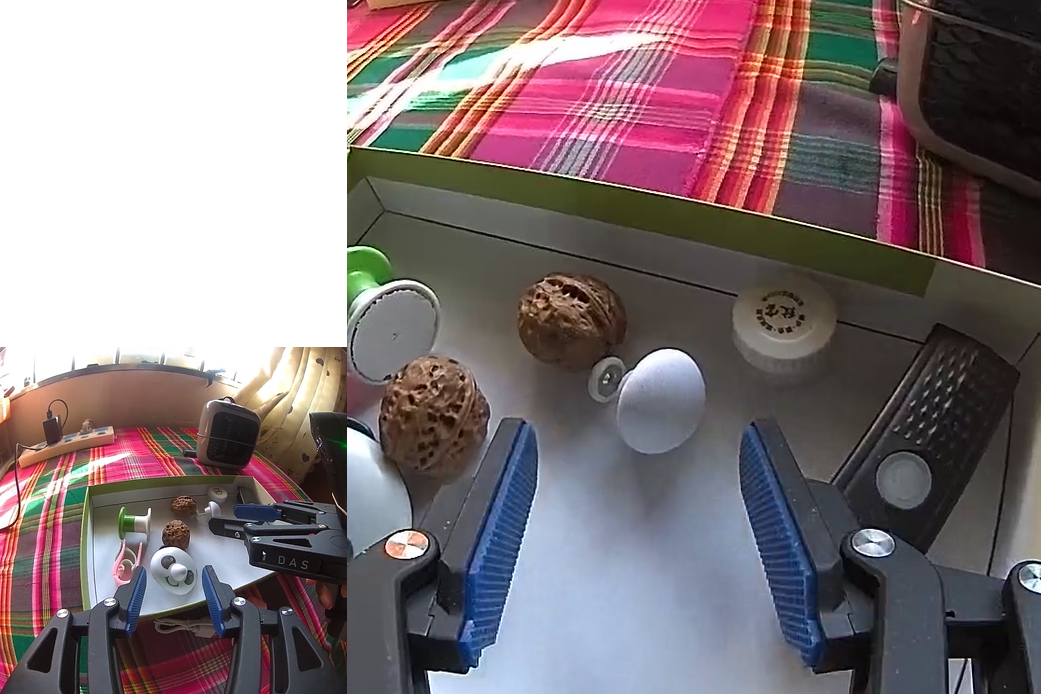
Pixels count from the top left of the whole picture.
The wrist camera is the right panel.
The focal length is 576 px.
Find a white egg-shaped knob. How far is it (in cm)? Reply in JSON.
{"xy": [661, 400], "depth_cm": 13.0}
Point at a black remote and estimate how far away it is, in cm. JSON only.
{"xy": [927, 426], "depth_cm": 11.4}
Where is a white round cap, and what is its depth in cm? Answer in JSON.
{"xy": [783, 323], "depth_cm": 14.0}
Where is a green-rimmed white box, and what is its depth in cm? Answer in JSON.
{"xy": [638, 210], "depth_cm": 15.9}
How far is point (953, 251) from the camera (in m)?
0.170
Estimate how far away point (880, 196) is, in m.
0.190
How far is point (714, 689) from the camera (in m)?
0.105
